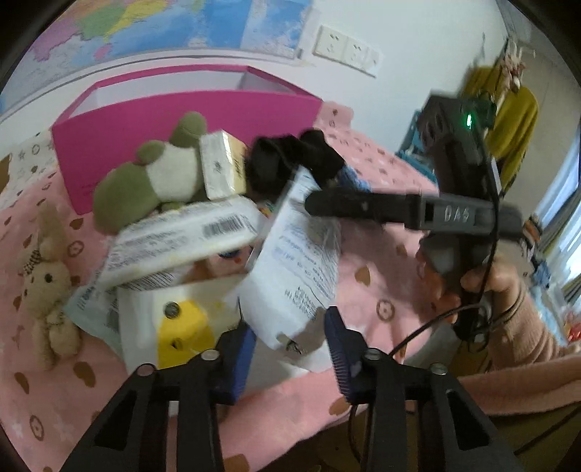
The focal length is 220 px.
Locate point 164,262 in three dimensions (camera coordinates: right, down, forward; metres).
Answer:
(-0.068, 0.005, 0.107)

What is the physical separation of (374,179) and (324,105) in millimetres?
286

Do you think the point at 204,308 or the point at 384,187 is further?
the point at 384,187

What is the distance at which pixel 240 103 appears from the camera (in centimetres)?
17.1

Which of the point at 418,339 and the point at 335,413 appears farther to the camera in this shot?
the point at 418,339

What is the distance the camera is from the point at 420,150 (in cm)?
74.2

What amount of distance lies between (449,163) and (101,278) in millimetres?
239

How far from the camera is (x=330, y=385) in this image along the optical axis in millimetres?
125

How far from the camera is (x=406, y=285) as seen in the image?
7.87 inches

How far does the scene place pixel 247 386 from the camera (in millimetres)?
104

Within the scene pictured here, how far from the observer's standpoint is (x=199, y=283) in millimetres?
127

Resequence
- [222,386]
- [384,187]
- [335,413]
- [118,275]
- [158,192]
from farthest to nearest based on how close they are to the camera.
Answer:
[384,187], [158,192], [335,413], [118,275], [222,386]

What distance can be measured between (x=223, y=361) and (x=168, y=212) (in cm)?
12.7

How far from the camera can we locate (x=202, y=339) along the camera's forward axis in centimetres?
11.0

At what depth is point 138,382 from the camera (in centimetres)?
5.5

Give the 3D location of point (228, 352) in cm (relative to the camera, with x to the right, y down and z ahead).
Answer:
(-2.5, 4.0, 8.2)

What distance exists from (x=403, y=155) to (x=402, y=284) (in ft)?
2.703

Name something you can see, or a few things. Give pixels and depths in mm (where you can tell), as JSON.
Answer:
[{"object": "yellow-duck wipes pack", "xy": [174, 327], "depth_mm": 108}, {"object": "green plush", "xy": [145, 182], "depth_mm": 138}, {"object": "barcode packet", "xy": [182, 236], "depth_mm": 124}, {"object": "cream tissue pack", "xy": [222, 167], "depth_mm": 149}, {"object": "clear printed packet", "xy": [301, 261]}, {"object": "tan bear", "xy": [47, 287]}]
